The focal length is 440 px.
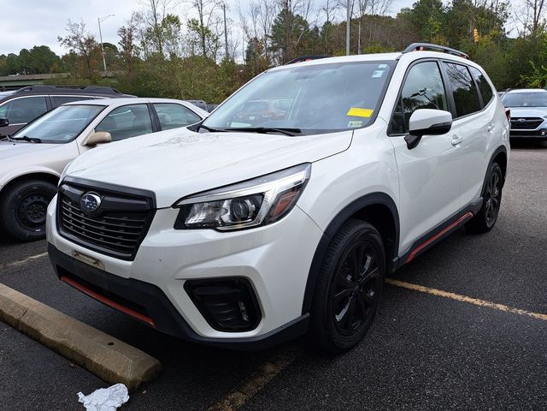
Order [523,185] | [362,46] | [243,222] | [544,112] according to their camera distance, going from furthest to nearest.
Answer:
[362,46], [544,112], [523,185], [243,222]

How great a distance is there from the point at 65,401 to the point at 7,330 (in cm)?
106

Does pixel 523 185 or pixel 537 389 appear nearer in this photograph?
pixel 537 389

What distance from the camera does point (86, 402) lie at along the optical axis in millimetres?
2283

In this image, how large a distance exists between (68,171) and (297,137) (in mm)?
1415

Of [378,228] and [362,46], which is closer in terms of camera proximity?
[378,228]

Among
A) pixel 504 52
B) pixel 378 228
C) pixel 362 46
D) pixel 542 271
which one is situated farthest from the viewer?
pixel 362 46

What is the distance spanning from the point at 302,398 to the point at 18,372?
168 cm

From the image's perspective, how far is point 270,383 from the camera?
2.43 m

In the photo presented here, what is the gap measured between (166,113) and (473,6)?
5381 centimetres

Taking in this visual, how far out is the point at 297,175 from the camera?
2197 mm

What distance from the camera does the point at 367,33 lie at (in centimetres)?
5075

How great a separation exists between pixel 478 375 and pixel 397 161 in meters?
1.33

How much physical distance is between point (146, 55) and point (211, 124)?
3034 cm

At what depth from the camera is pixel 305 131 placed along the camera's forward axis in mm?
2889

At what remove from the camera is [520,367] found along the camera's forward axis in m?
2.49

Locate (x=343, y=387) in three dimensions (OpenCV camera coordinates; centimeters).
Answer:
(37, 98, 237)

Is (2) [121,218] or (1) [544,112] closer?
(2) [121,218]

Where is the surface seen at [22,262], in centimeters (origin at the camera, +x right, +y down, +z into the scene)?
(-253, 57, 445)

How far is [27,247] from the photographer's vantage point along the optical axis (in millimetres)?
4898

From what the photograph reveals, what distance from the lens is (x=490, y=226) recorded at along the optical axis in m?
4.86

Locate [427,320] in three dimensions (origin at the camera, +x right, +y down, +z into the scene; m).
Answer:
(1.06, 0.79, 3.05)

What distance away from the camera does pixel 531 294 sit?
3.40 meters
